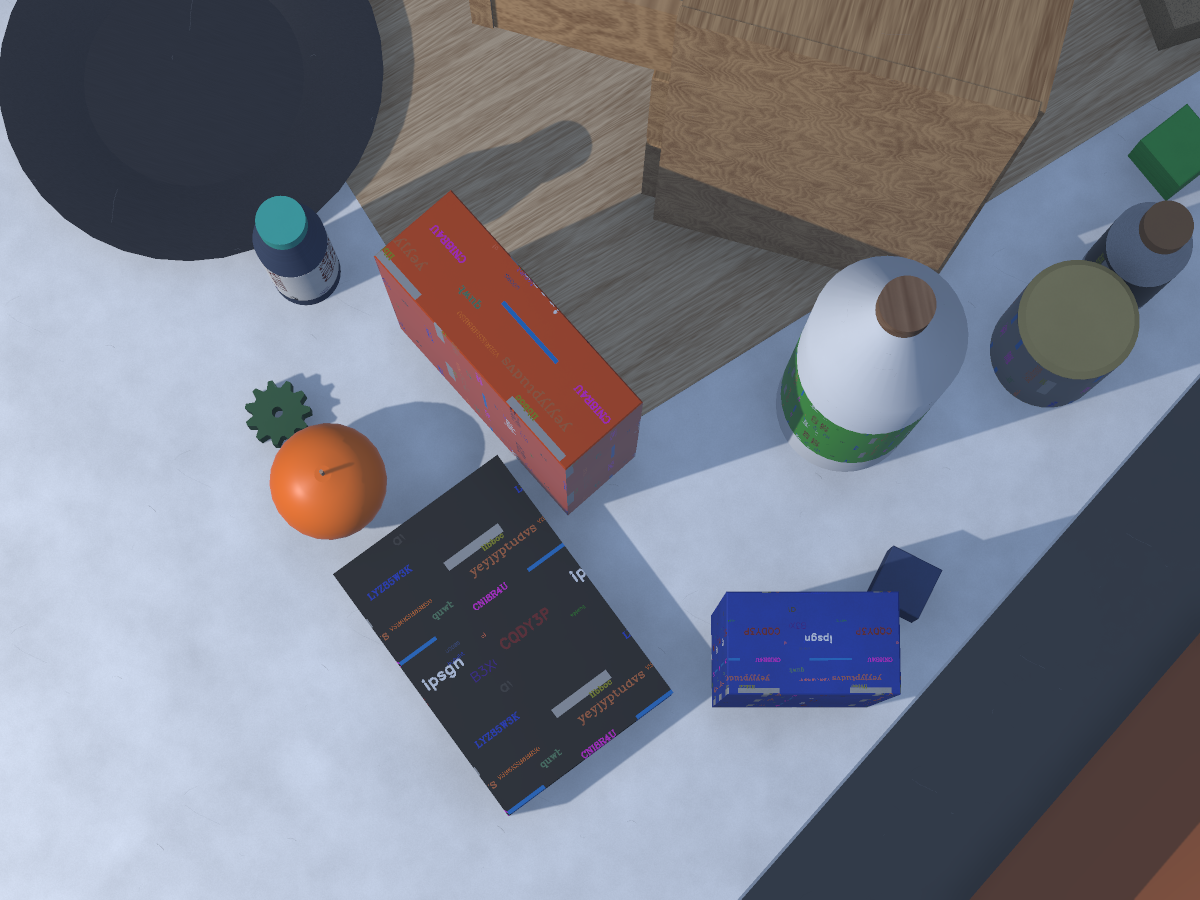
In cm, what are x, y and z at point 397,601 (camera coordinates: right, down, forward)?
(-12.7, 9.5, 150.7)

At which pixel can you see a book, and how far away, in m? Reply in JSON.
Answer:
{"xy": [503, 635], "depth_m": 1.504}

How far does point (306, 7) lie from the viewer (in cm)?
158.5

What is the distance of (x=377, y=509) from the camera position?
150.7cm

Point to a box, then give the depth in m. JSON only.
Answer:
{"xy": [805, 649], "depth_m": 1.367}

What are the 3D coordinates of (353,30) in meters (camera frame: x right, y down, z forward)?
(-0.162, -0.275, 1.578)

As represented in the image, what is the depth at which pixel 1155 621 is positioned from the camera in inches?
97.34

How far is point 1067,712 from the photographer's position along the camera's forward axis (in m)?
2.458

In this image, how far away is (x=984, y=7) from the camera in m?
1.184

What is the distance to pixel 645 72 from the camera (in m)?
1.589

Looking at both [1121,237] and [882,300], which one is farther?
[1121,237]

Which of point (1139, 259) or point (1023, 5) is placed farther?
point (1139, 259)

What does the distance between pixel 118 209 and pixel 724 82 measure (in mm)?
487

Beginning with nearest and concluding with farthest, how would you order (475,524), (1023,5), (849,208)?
(1023,5)
(849,208)
(475,524)

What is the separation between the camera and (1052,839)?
89.93 inches

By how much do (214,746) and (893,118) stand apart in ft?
1.983

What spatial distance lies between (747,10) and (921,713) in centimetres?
138.7

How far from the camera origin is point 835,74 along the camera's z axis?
119.4cm

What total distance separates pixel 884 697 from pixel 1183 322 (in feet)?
1.162
